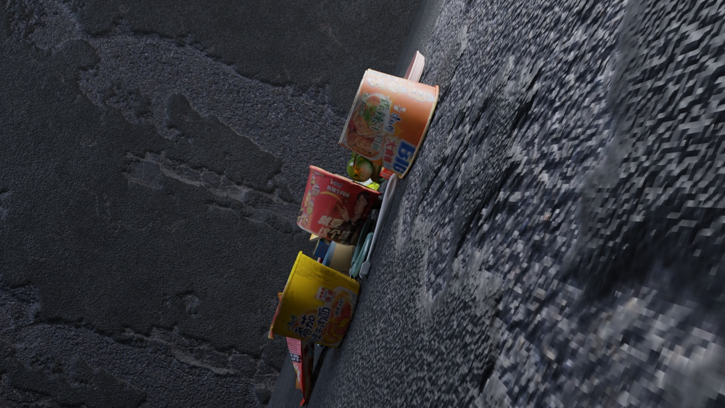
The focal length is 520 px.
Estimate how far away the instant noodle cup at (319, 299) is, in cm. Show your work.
Opposite edges: (304, 254), (270, 339)
Real span ≈ 14.4 cm
Apparent span = √((304 − 270)² + (339 − 254)²) = 92 px
Distance = focal length × real span ÷ apparent span = 520 × 14.4 ÷ 92 = 81.4 cm
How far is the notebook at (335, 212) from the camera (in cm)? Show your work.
Opposite edges: (307, 181), (375, 203)
Real span ≈ 16.8 cm
Apparent span = √((375 − 307)² + (203 − 181)²) = 71 px
Distance = focal length × real span ÷ apparent span = 520 × 16.8 ÷ 71 = 123.0 cm
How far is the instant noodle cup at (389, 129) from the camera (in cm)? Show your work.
Opposite edges: (403, 78), (372, 162)
Real span ≈ 13.5 cm
Apparent span = √((403 − 372)² + (162 − 78)²) = 90 px
Distance = focal length × real span ÷ apparent span = 520 × 13.5 ÷ 90 = 78.0 cm
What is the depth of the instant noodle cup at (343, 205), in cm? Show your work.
Opposite edges: (308, 176), (377, 202)
Real span ≈ 13.2 cm
Apparent span = √((377 − 308)² + (202 − 176)²) = 74 px
Distance = focal length × real span ÷ apparent span = 520 × 13.2 ÷ 74 = 92.8 cm
